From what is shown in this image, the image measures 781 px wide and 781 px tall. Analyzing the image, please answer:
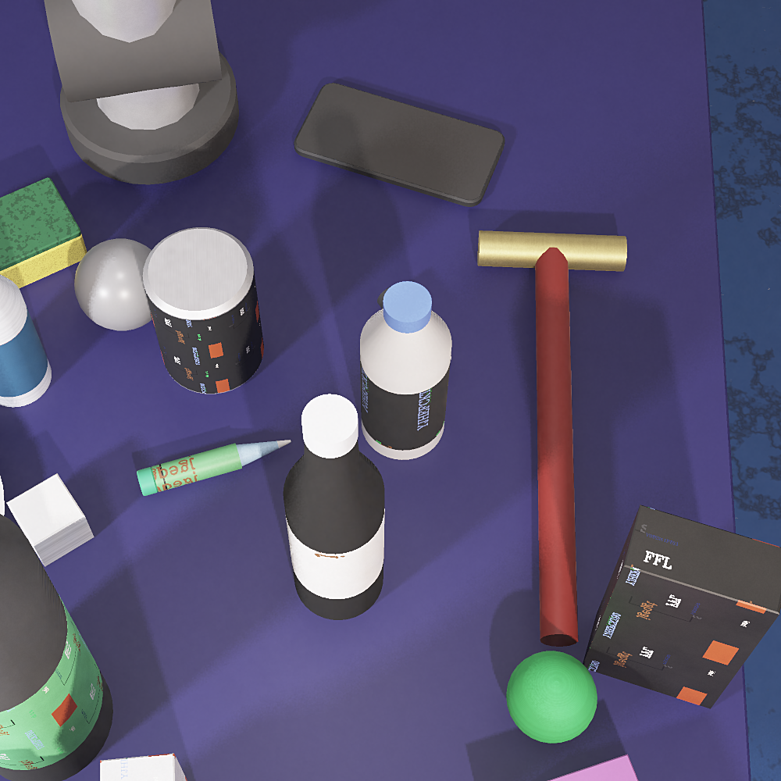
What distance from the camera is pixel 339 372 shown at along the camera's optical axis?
1033mm

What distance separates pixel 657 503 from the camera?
3.230 ft

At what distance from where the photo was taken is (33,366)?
98.8cm

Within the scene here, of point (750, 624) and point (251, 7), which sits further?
point (251, 7)

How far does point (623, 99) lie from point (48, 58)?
1.562 ft

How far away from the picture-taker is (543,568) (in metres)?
0.939

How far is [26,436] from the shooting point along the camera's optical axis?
39.56 inches

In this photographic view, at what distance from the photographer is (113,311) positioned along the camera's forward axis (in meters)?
1.001

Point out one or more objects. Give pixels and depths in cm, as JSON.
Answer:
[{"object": "hammer", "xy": [554, 402], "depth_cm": 99.3}, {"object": "bottle", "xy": [404, 374], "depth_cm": 89.7}]

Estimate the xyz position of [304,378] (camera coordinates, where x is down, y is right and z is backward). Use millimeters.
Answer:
(-9, -62, -1030)

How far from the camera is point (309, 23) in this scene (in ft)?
3.923

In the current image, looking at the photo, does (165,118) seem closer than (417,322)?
No

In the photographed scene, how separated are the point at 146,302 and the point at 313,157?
0.662 ft

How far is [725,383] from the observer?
1.032 meters

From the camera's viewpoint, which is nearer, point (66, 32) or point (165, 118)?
point (66, 32)

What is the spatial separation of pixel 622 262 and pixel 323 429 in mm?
390

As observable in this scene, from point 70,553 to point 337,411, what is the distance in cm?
29.7

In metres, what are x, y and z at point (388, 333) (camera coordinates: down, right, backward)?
(-0.036, -0.001, -0.886)
